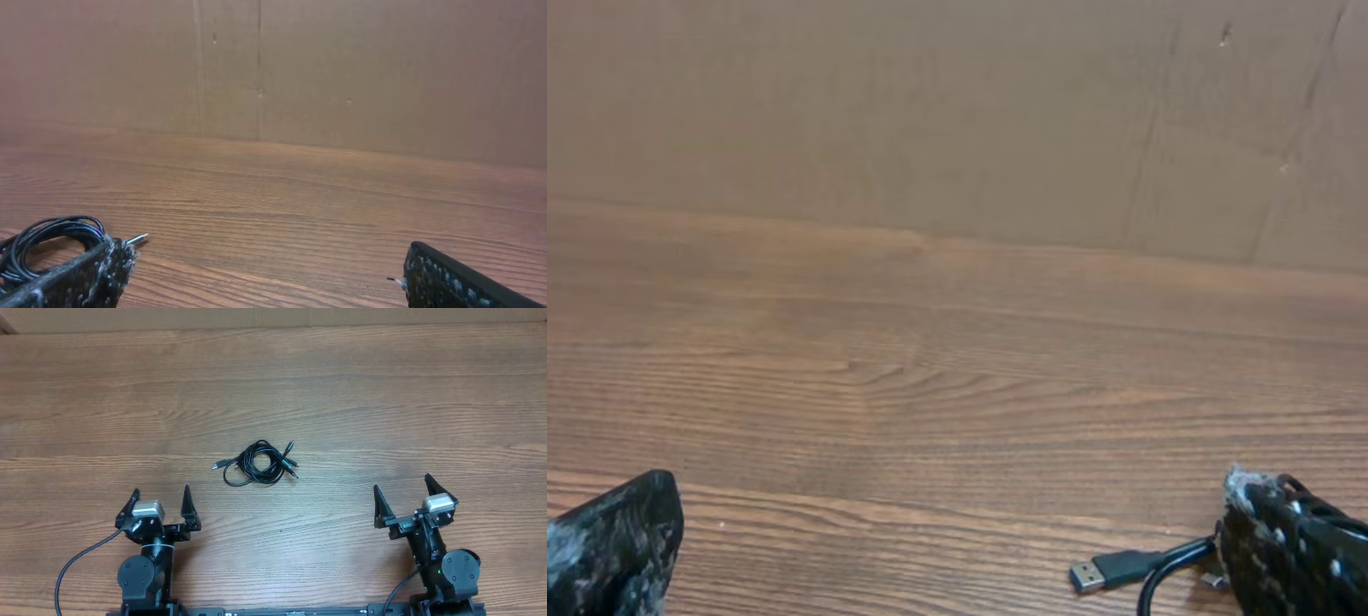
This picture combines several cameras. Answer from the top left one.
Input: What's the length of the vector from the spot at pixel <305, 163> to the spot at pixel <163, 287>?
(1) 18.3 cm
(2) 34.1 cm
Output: 2
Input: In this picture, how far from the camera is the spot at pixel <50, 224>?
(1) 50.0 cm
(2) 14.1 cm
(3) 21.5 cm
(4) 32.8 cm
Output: 4
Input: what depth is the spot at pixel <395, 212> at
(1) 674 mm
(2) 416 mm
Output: 2
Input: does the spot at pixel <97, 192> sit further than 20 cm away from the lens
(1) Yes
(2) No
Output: 1
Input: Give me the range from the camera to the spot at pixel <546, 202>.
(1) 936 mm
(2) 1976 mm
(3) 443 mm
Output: 3
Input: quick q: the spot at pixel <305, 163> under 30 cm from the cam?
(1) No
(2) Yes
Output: 1
